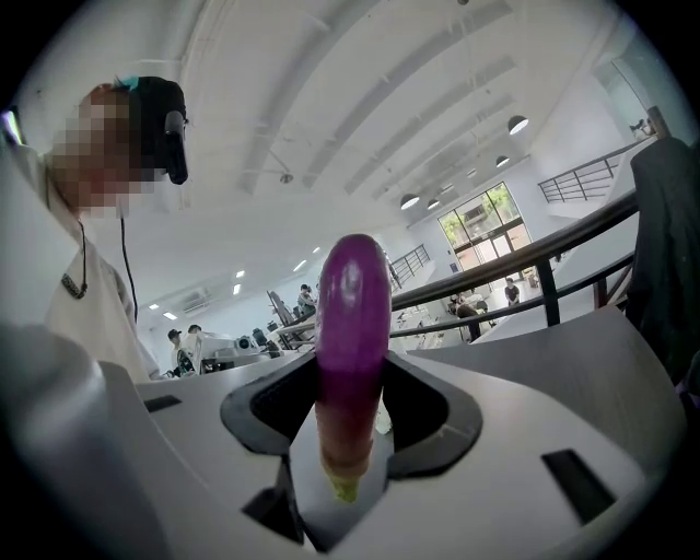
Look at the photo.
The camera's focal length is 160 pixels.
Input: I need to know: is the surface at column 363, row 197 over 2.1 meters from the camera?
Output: yes
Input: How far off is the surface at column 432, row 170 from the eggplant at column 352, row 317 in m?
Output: 6.48
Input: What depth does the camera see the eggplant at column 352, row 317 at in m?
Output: 0.09
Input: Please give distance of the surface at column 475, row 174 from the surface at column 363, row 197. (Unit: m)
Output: 4.12
